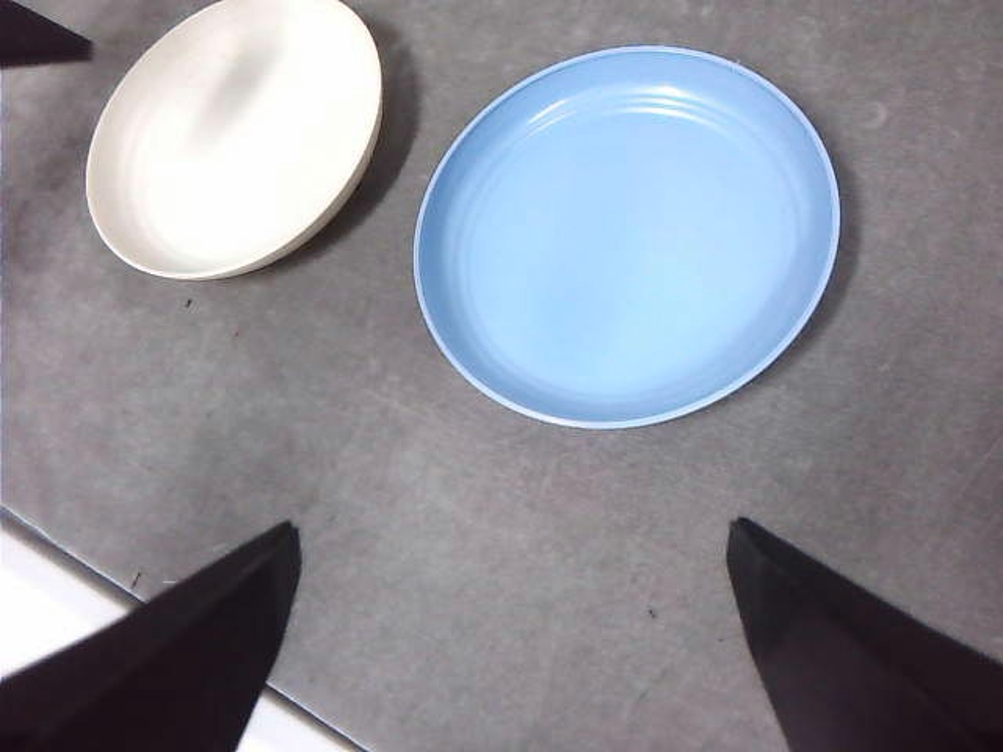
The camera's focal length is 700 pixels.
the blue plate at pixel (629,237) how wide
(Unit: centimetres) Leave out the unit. 20.0
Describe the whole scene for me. A camera looks down at a grey, slightly speckled surface holding a blue dish and a white dish, both of them empty. Two dark gripper fingers reach in from the bottom corners, and a bit of a white area shows past the edge of the surface at the lower left. Another dark shape pokes in at the top left.
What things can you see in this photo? Two round, shallow dishes on a grey surface, with dark gripper fingers at the bottom edge.
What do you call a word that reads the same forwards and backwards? A palindrome
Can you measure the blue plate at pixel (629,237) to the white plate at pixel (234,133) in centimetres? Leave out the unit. 26.4
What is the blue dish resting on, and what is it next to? It is resting on a grey surface, next to a white dish.
